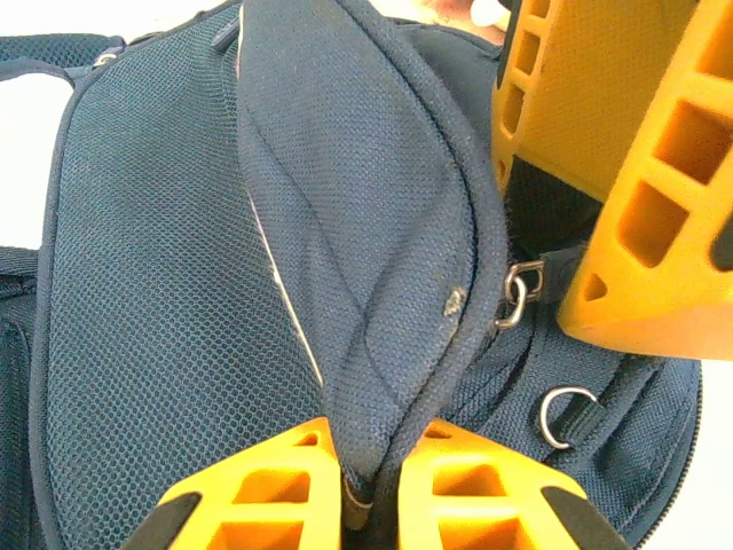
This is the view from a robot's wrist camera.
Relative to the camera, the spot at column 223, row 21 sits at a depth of 19 cm.
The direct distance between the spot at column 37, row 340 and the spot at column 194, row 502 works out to 11 cm.
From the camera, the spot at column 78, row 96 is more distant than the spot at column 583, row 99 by 9 cm.
